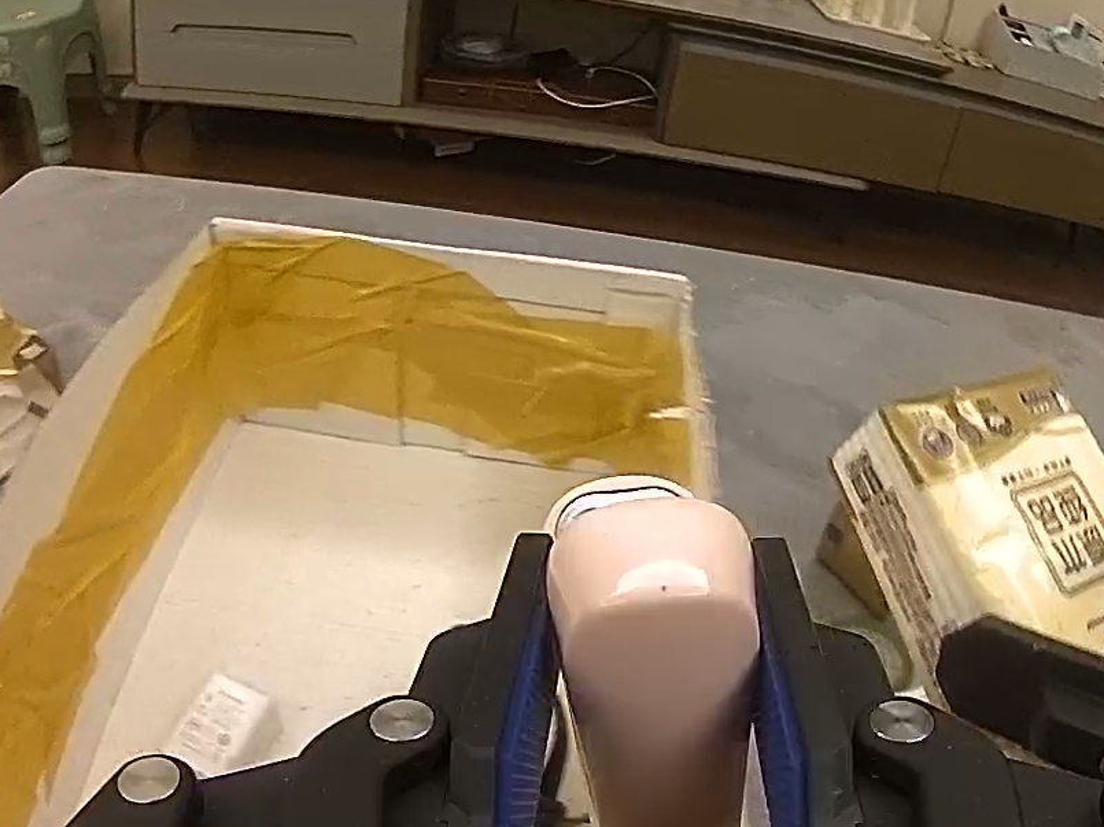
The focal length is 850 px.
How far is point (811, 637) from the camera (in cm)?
9.4
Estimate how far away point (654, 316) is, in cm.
37.3
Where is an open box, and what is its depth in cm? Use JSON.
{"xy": [429, 358], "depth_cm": 38.6}
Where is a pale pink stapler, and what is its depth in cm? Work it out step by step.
Position in the image: (654, 680)
Opposite edges: (562, 678), (762, 659)
Span in pixels = sqrt((762 - 562)^2 + (678 - 659)^2) = 201 px
Actual span ≈ 2.3 cm
Distance from the camera = focal length * actual span / span in pixels = 850 * 2.3 / 201 = 9.7 cm
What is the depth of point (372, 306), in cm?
36.8
